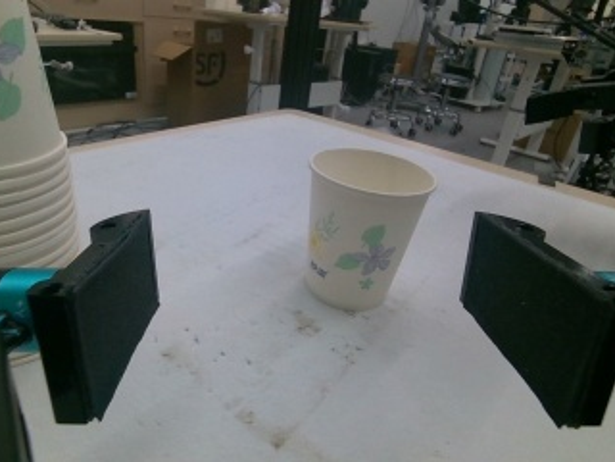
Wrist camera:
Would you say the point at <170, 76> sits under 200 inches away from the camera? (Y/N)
Y.
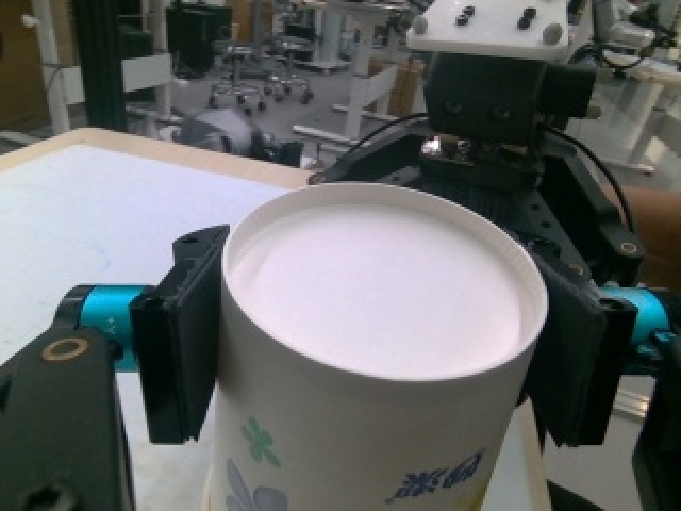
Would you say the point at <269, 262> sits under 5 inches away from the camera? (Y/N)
Y.
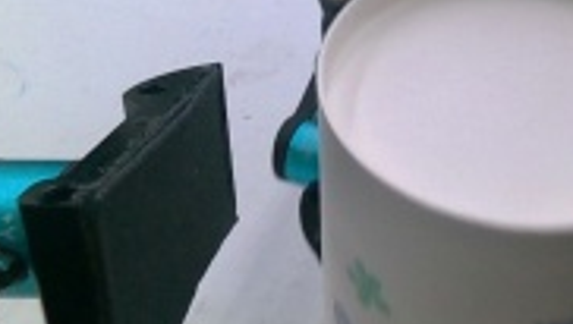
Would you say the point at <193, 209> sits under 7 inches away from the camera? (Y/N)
Y.
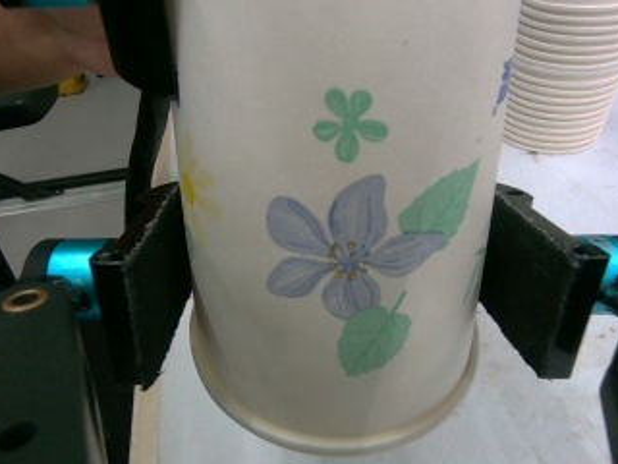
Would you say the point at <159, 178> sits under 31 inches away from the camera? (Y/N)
Y.
